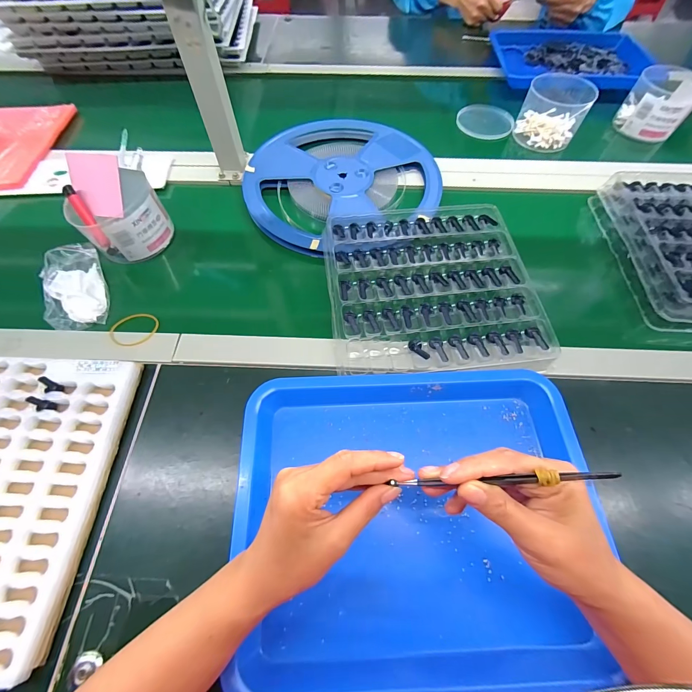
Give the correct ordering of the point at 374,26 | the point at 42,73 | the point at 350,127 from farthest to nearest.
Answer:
the point at 374,26 > the point at 42,73 > the point at 350,127

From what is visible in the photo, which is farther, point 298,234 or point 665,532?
point 298,234

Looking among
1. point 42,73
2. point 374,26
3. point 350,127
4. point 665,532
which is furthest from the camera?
point 374,26

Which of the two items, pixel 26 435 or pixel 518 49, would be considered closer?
pixel 26 435

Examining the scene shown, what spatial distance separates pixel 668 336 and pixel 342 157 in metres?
0.555

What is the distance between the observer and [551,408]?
340 millimetres

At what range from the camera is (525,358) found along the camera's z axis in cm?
37.1

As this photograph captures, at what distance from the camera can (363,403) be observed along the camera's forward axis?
0.363 metres

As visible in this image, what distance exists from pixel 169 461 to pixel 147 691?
0.178m

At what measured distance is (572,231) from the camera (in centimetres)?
58.7

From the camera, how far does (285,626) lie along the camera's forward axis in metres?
0.276

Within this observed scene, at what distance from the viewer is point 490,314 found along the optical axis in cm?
40.4

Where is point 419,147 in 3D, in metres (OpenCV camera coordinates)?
(0.127, -0.344, 0.563)

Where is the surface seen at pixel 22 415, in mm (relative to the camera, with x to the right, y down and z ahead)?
(-342, 74, 344)

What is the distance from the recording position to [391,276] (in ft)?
1.404

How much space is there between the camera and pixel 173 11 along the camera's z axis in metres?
0.381

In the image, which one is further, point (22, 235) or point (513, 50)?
point (513, 50)

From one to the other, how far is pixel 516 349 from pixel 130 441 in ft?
1.461

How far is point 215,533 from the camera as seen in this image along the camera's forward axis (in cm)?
31.0

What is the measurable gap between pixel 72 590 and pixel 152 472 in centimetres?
10.7

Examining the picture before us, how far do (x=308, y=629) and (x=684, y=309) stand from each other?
547 mm

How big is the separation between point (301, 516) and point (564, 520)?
0.166m

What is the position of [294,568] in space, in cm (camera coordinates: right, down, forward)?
(-3.4, 14.7, 21.5)
